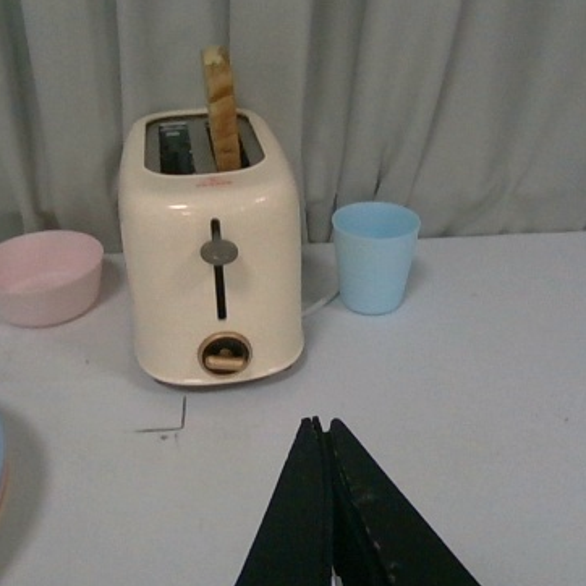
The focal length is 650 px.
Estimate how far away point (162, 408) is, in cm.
47.9
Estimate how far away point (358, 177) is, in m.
0.635
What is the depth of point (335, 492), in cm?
8.3
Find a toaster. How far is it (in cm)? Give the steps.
Position in the image: (208, 237)
Opposite edges: (124, 253), (300, 239)
Apparent span = sqrt((300 - 124)^2 + (253 - 239)^2) = 177 px
Physical span: about 12.2 cm
Depth = focal length * physical span / apparent span = 650 * 12.2 / 177 = 44.8 cm
